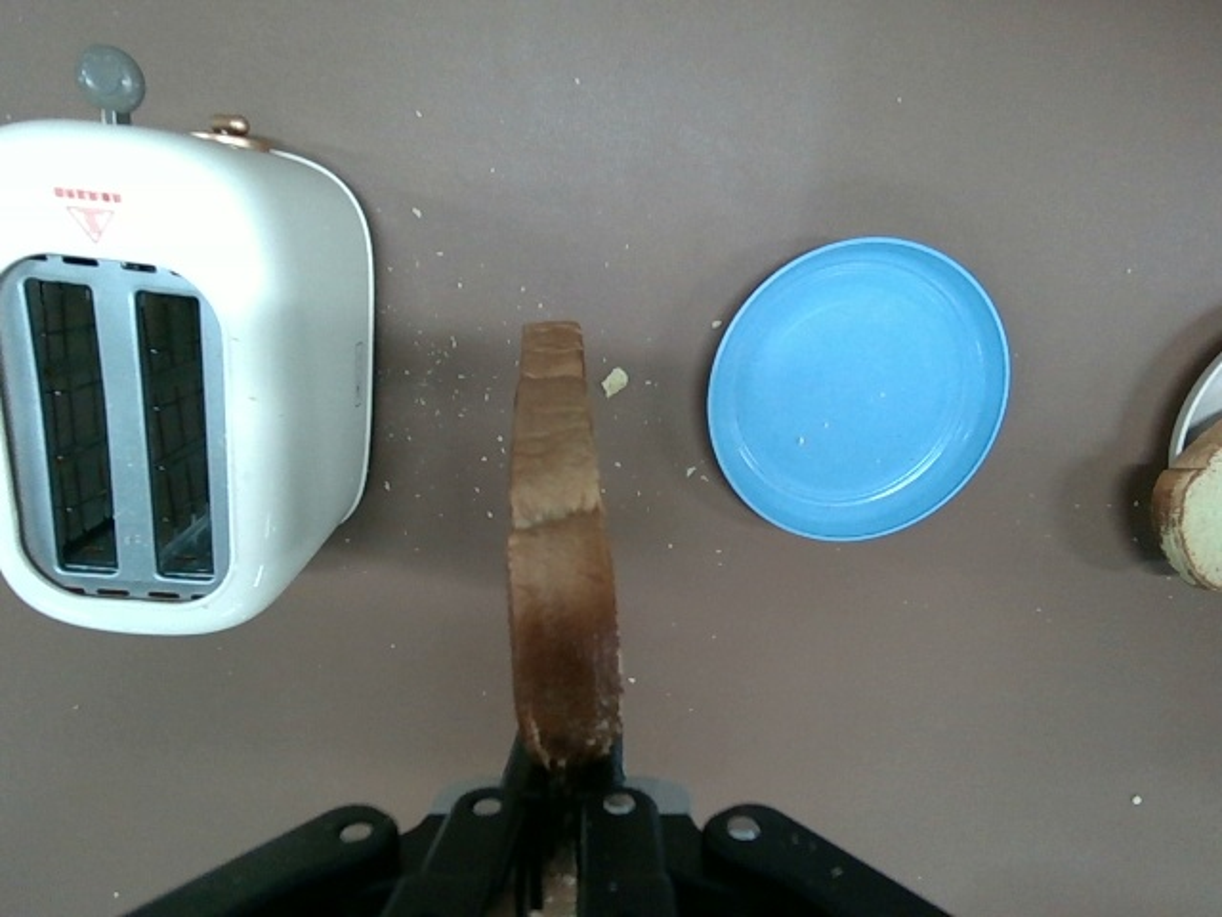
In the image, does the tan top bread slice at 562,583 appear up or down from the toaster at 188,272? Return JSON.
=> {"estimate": "down"}
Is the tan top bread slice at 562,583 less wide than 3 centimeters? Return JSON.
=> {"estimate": true}
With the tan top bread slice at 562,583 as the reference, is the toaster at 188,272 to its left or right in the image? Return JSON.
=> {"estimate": "left"}
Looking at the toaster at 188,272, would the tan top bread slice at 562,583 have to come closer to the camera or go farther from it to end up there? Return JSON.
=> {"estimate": "farther"}
